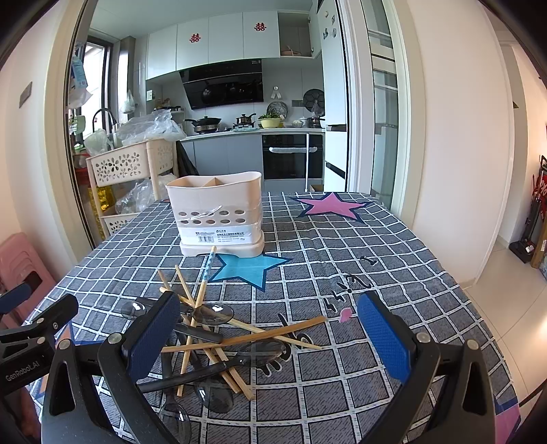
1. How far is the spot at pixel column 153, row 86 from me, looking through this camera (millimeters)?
~1747 mm
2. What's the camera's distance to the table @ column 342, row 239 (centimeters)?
~39.9 cm
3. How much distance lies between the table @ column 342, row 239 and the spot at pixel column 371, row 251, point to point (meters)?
~0.069 m
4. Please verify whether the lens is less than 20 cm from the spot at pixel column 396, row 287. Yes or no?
no
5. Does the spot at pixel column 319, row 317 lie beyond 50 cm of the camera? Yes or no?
no
